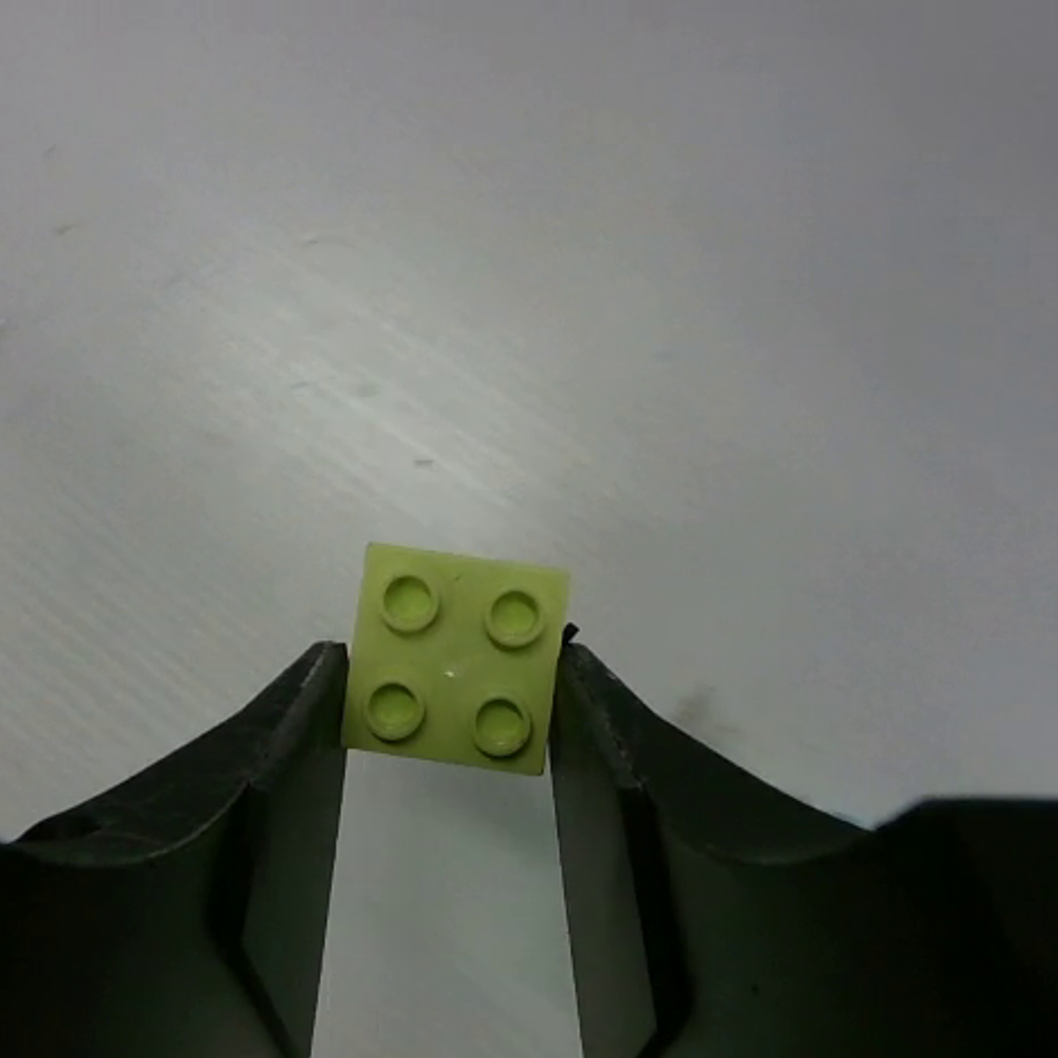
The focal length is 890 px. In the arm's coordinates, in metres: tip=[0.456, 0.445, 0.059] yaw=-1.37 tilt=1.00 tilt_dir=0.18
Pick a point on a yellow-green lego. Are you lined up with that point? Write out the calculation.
Yellow-green lego: at (456, 632)
Going straight down, the gripper lands at: (445, 662)
Offset right in the image ≈ 0.002 m
Offset up in the image ≈ 0.005 m
Image right, in the arm's axes = (cos(yaw), sin(yaw)) = (cos(-1.37), sin(-1.37)) = (0.199, -0.980)
Image up, in the arm's axes = (-sin(yaw), cos(yaw)) = (0.980, 0.199)
Move = offset right × image right + offset up × image up = 0.002 × (0.199, -0.980) + 0.005 × (0.980, 0.199) = (0.005, -0.001) m
Target = tip + move = (0.456, 0.445) + (0.005, -0.001) = (0.461, 0.444) m
Distance to move = √(0.005² + (-0.001)²) = 0.005 m
Lined up (within 0.02 m)? 0.005 < 0.02, so yes
